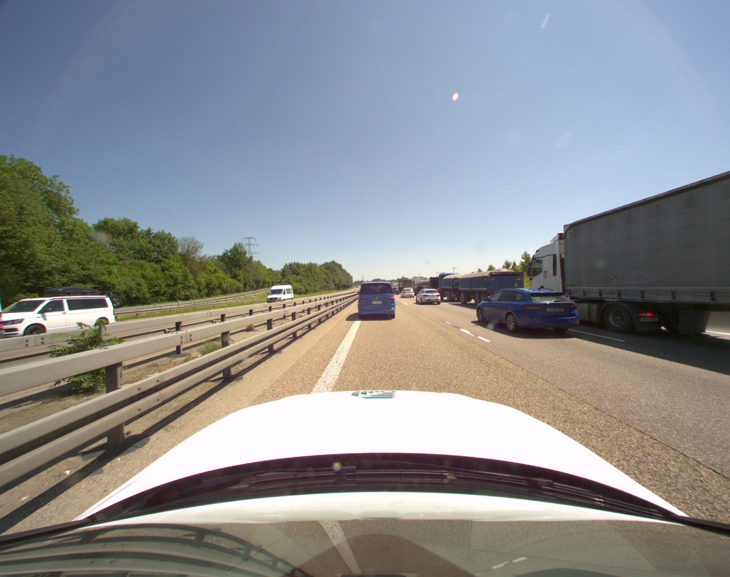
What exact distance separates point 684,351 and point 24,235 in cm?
4365

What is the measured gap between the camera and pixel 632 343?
7011mm

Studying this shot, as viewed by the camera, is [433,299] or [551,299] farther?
[433,299]

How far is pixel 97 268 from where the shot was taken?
3543 centimetres

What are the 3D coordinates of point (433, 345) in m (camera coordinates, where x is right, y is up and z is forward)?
(1.66, -1.52, 7.17)

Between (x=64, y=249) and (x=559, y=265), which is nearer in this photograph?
(x=559, y=265)

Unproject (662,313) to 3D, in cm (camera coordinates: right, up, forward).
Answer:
(877, -78, 818)

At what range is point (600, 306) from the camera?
9.56 meters

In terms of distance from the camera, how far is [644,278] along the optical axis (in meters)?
7.80

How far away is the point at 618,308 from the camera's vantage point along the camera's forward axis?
8692mm

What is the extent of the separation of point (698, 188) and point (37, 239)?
44077 mm

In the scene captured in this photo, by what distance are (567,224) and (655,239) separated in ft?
12.0

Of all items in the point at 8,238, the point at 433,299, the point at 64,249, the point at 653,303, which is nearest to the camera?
the point at 653,303

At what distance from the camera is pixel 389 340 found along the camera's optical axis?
26.2ft

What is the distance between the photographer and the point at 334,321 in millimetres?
12910

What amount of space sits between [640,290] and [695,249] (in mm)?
1687

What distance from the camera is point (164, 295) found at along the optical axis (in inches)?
1960

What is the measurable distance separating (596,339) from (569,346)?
1.58 m

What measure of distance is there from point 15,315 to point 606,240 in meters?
19.5

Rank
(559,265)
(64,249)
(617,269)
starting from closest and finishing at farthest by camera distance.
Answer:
(617,269) < (559,265) < (64,249)

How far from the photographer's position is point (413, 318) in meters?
13.5

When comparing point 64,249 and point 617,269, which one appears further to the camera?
point 64,249

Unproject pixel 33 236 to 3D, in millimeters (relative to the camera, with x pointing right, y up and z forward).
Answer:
(-31727, 4698, 25752)
